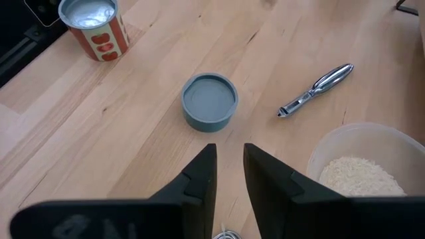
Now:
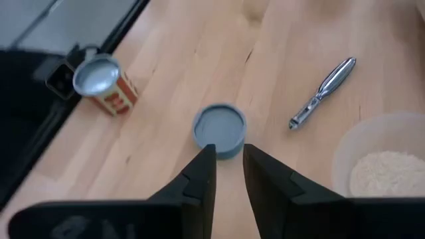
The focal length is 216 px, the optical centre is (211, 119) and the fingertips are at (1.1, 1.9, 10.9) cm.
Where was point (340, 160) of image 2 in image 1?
[318, 156]
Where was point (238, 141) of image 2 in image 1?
[226, 116]
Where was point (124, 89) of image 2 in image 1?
[116, 34]
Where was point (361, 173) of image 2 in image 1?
[332, 173]
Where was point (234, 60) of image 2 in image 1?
[237, 37]
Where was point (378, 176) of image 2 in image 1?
[346, 178]
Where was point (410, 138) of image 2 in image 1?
[382, 149]
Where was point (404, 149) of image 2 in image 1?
[373, 158]
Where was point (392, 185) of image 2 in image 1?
[356, 188]
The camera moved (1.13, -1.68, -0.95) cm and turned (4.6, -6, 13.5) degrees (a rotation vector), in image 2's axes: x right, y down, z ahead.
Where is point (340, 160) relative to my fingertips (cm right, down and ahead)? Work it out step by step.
In image 1: (318, 156)
Lens distortion: small
With the camera's turn undone = (318, 156) rotated by (-4.6, 6, -13.5) degrees = (358, 146)
Shift in x = 358 − 340 = 18 px
Pixels from centre = 358 − 211 = 147 px
Depth = (focal length × move right − pixels from centre × move ahead) ÷ shift = (216 × 1.13 − 147 × (-0.95)) ÷ 18 = (244.08 − (-139.65)) ÷ 18 = 383.73 ÷ 18 = 21.3 cm
Right of the camera ≈ 12.9 cm
Down from the camera ≈ 4.2 cm
Offset = (right, down, depth) − fingertips = (12.9, 4.2, 21.3) − (1.1, 1.9, 10.9) = (11.8, 2.3, 10.4) cm
Is that point where the fingertips would close? no
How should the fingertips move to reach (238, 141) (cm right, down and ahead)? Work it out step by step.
In image 1: (226, 116)
Lens distortion: small
With the camera's turn undone = (226, 116) rotated by (-4.6, 6, -13.5) degrees = (250, 127)
Shift in y = 127 − 141 = -14 px
Pixels from centre = 127 − 119 = 8 px
Depth = (focal length × move down − pixels from centre × move ahead) ÷ shift = (216 × (-1.68) − 8 × (-0.95)) ÷ (-14) = (-362.88 − (-7.6)) ÷ (-14) = -355.28 ÷ (-14) = 25.4 cm
Right of the camera = (x − centre x) × depth ÷ focal length = (238 − 211) × 25.4 ÷ 216 = 3.2 cm
Down from the camera = (y − centre y) × depth ÷ focal length = (141 − 119) × 25.4 ÷ 216 = 2.6 cm
Offset = (right, down, depth) − fingertips = (3.2, 2.6, 25.4) − (1.1, 1.9, 10.9) = (2.1, 0.7, 14.5) cm
Is that point where the fingertips would close? no
